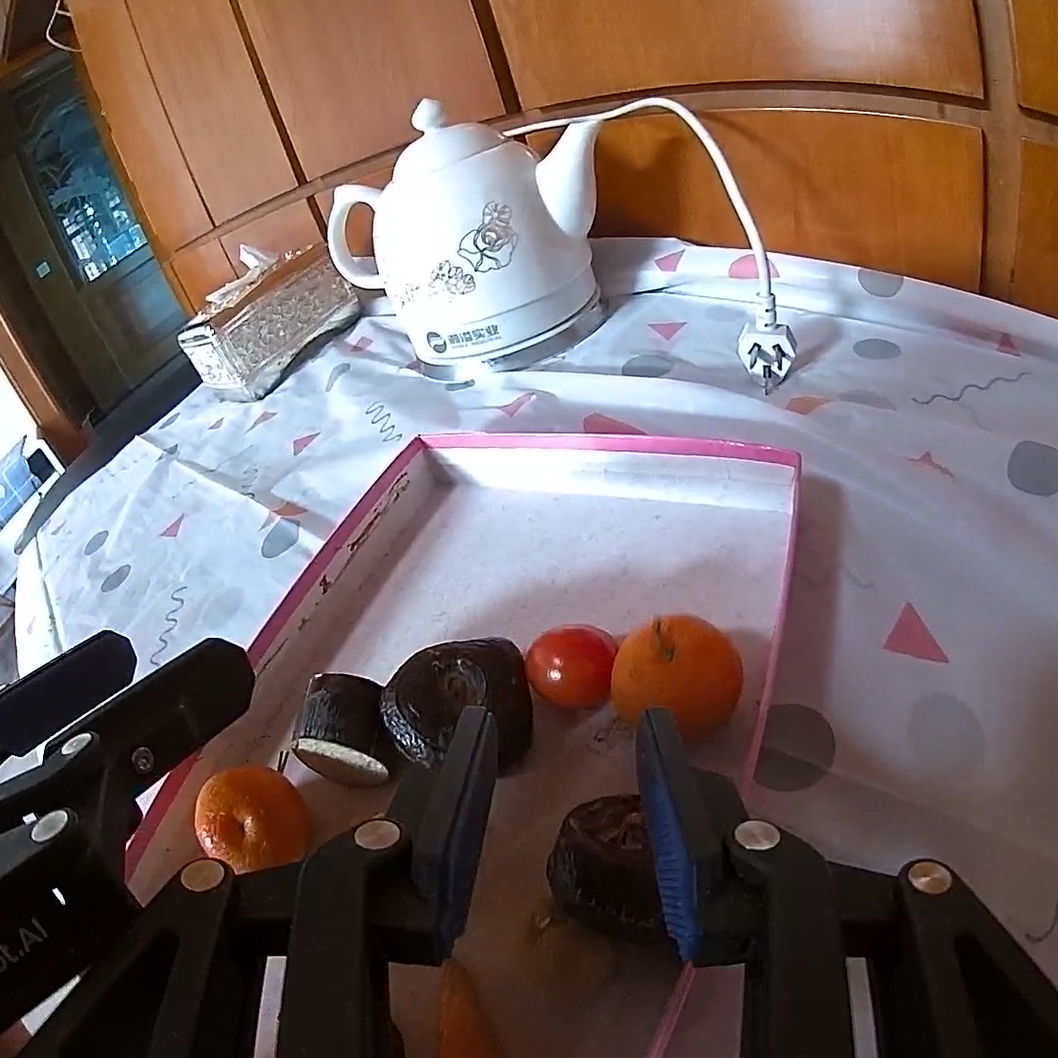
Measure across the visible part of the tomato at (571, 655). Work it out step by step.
True size ≈ 2.6 cm
Opposite edges: (562, 708), (576, 626)
Size in pixels = √((576 − 562)² + (708 − 626)²) = 83 px
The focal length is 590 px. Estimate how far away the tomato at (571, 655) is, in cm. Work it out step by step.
Distance from the camera = focal length × true size ÷ size in pixels = 590 × 2.6 ÷ 83 = 18.5 cm
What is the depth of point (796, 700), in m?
0.173
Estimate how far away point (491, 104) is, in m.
0.392
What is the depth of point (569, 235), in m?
0.338
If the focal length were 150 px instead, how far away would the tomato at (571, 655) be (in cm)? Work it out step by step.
Distance from the camera = focal length × true size ÷ size in pixels = 150 × 2.6 ÷ 83 = 4.7 cm
